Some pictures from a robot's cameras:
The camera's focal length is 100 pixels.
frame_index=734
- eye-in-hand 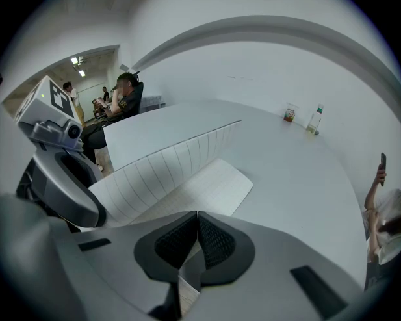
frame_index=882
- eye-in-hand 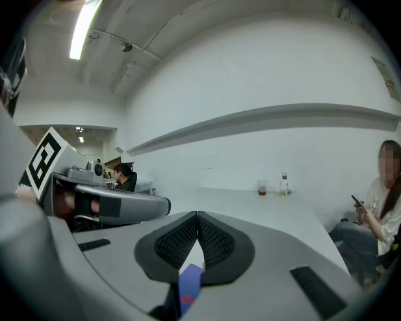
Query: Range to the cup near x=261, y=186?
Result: About 73.4 centimetres.
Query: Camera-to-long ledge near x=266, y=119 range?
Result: About 78.5 centimetres.
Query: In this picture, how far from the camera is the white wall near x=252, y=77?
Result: About 68.7 centimetres.
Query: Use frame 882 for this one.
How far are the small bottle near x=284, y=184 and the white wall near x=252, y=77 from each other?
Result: About 94.7 centimetres.
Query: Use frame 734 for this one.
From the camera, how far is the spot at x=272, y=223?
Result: About 9.5 centimetres.
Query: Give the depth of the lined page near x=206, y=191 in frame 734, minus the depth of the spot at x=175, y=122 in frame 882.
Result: -102.9 centimetres.
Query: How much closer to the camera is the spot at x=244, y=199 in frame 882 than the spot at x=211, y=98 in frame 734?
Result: 23.4 centimetres.
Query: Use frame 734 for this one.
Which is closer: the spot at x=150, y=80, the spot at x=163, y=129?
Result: The spot at x=163, y=129.
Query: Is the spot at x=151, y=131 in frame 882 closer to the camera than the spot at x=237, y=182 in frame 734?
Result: No.
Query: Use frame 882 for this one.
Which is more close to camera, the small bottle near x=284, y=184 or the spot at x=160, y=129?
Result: The small bottle near x=284, y=184.
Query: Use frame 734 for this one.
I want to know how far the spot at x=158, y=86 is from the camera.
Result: About 137.9 centimetres.
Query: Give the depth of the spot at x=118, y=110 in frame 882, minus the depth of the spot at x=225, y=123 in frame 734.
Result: 163.6 centimetres.
